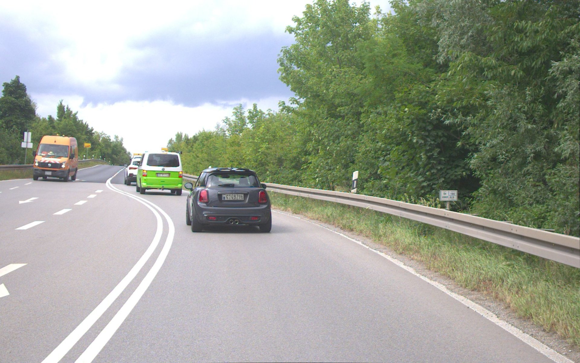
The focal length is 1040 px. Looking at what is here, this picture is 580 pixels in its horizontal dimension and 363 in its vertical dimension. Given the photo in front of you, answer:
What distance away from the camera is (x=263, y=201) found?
857 inches

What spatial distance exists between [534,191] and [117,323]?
41.9 feet

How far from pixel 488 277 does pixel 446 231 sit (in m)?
5.42

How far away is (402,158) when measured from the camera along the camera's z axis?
1127 inches

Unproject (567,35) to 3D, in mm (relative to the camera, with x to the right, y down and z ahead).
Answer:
(5414, -2740, 20082)

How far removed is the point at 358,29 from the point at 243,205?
15.8m

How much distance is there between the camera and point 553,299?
10036 mm

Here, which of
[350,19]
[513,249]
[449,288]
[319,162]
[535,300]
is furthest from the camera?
[319,162]

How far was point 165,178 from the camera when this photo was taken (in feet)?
150

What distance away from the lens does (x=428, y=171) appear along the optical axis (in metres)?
27.8

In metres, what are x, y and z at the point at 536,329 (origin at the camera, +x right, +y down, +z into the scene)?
(2.25, 1.36, 9.38)

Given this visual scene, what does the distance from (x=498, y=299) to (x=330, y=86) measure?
82.4 feet

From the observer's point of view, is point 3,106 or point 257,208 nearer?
point 257,208

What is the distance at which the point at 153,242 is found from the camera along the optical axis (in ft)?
61.8

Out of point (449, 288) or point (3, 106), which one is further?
point (3, 106)

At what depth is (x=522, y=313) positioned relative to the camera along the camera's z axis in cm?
1024

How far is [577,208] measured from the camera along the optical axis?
1706 centimetres

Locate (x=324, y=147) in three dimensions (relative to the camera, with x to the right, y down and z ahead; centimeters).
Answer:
(149, -121, 4215)

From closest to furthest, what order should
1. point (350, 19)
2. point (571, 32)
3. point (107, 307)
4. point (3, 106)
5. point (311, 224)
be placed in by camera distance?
1. point (107, 307)
2. point (571, 32)
3. point (311, 224)
4. point (350, 19)
5. point (3, 106)

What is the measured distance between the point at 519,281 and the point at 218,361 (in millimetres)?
4802

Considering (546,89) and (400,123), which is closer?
(546,89)

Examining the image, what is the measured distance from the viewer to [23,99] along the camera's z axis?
248 feet

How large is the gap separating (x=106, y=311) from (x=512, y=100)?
12.2 m
